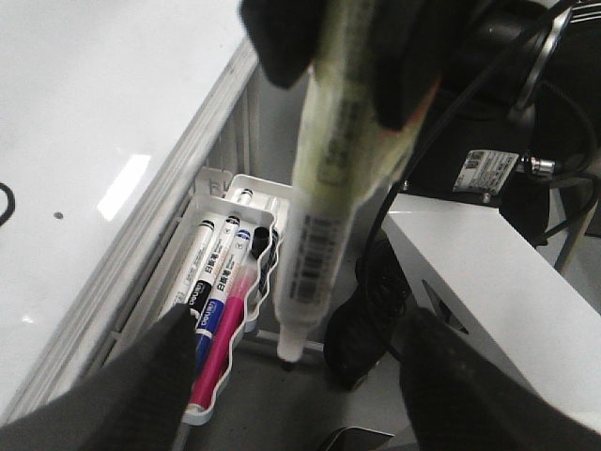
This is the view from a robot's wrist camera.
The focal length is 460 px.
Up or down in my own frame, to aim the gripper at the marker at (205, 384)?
Go down.
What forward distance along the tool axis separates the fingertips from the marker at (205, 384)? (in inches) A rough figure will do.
Something like 7 inches.
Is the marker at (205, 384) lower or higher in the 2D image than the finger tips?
The marker at (205, 384) is lower in the 2D image.
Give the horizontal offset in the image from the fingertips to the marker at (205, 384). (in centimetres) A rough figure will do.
My estimate is 7 centimetres to the left.
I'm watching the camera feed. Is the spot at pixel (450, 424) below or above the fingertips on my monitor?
The spot at pixel (450, 424) appears below the fingertips in the camera image.
